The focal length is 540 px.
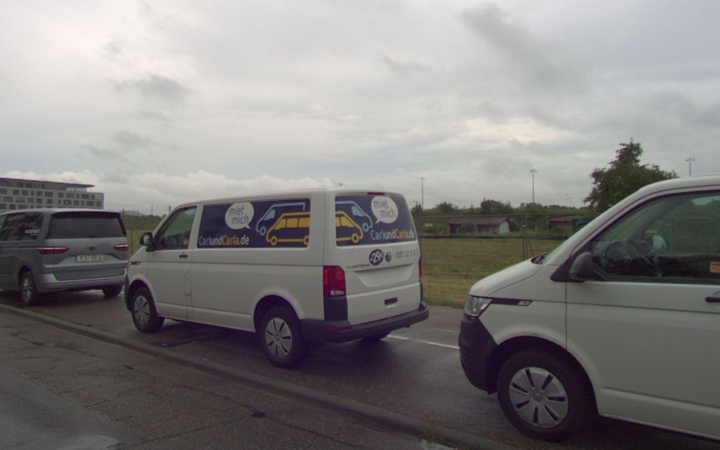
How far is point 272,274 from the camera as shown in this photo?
19.7 feet

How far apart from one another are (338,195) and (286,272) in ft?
3.27

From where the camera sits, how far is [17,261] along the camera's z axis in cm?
1041

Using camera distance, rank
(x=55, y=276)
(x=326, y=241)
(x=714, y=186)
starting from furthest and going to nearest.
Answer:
(x=55, y=276) → (x=326, y=241) → (x=714, y=186)

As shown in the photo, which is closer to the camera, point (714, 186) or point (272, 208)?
point (714, 186)

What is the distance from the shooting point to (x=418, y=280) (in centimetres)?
663

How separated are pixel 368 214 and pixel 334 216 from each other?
0.50 m

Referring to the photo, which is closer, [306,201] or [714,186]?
[714,186]

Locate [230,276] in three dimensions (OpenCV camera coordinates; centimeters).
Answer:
(-156, 60, 644)

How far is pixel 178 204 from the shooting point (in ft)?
24.5

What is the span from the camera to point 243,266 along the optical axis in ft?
20.7

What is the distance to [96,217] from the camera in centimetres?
1081

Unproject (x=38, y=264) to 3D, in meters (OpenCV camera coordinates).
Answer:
(-6.14, 0.74, 10.00)

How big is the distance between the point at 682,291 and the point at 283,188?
3.95 m

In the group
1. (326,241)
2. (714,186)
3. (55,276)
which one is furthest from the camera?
(55,276)

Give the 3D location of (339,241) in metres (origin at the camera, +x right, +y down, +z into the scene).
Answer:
(-0.22, 0.17, 5.65)

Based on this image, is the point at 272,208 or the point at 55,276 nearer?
the point at 272,208

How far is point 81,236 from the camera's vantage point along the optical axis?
10.5 metres

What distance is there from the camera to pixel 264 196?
20.7 feet

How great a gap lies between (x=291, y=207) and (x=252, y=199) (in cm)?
70

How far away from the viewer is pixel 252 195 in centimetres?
642

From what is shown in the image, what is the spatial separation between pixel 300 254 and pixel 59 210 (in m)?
6.87

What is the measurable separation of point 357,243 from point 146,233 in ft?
11.3
